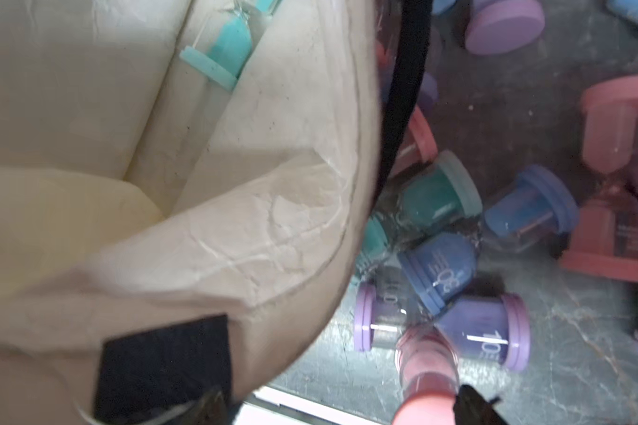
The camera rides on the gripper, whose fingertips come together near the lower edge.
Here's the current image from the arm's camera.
Robot, how far are your fingertips from the pink hourglass @ (x=425, y=406)?
1) 8.6 centimetres 2) 6.0 centimetres
Answer:
2
